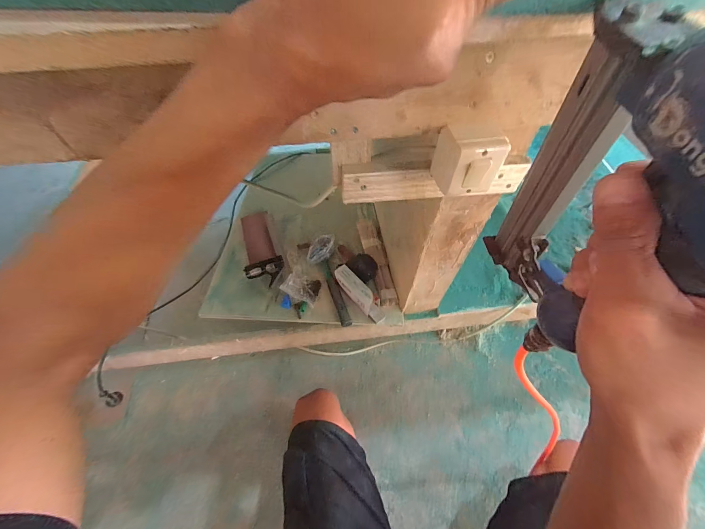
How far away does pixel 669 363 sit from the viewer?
0.408 feet

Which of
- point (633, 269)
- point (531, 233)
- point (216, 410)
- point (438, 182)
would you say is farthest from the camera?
point (216, 410)

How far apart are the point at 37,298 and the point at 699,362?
0.314m

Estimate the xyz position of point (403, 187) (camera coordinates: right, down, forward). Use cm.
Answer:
(6.1, -9.1, 35.6)

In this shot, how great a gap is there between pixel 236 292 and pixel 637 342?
2.532 ft

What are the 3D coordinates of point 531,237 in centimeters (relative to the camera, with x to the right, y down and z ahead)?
(15.1, -2.2, 25.2)

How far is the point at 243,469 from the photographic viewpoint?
0.727 m

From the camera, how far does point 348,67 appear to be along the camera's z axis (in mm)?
131

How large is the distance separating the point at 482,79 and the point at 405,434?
0.775 metres

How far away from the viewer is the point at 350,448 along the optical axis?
1.913 feet

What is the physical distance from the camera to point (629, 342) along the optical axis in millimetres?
132

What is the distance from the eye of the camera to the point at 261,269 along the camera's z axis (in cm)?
77.1

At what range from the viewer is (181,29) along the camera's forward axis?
15.6 cm

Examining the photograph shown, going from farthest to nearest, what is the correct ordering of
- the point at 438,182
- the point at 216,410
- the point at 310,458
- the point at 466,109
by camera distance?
the point at 216,410 → the point at 310,458 → the point at 438,182 → the point at 466,109

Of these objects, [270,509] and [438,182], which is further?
[270,509]

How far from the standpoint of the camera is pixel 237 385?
0.823 meters

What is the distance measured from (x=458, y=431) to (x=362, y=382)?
0.878 feet

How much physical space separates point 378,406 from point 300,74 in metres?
0.811

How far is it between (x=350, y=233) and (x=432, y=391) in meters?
0.484

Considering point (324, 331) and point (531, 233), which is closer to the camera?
point (531, 233)

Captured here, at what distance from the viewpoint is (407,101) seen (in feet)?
0.880

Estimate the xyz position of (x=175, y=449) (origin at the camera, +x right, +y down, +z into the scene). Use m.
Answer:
(-0.438, 0.459, 0.742)

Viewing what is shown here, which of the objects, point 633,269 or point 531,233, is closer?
point 633,269
